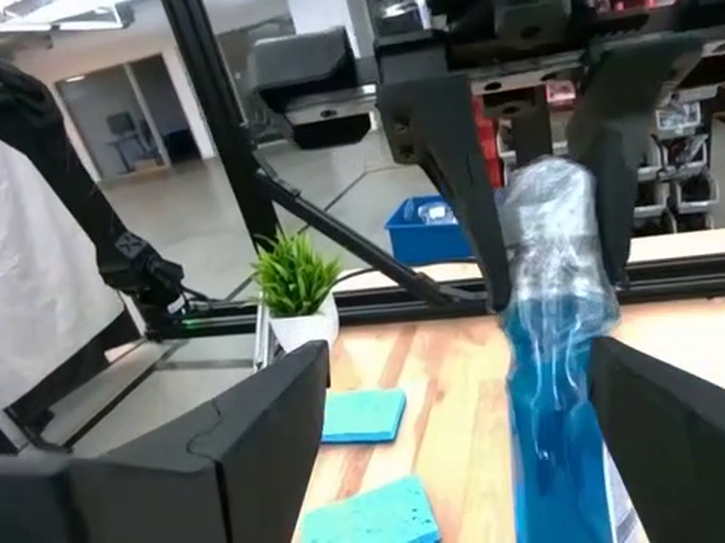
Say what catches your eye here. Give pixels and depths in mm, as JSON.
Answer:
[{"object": "bottle", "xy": [556, 347], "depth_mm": 138}]

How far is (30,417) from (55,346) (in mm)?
307

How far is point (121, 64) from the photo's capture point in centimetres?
506.0

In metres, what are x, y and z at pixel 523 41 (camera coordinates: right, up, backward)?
(0.053, 0.076, -0.156)

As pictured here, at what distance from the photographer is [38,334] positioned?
7.332 ft

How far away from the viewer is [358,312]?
69.3 cm

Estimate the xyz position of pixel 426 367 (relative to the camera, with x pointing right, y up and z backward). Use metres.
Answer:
(0.076, -0.112, -0.564)

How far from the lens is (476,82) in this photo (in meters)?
0.17

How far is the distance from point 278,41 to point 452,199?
75mm

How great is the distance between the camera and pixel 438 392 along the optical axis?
1.703ft

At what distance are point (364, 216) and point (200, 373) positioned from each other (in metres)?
1.67

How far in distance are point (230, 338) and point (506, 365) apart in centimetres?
43.8

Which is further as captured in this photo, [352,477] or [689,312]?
[689,312]

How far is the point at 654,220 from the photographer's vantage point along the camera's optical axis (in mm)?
2014

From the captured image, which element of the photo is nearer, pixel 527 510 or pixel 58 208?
pixel 527 510

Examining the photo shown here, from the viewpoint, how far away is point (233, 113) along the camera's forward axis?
616 millimetres

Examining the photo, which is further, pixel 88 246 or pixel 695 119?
pixel 88 246

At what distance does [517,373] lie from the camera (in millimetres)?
141
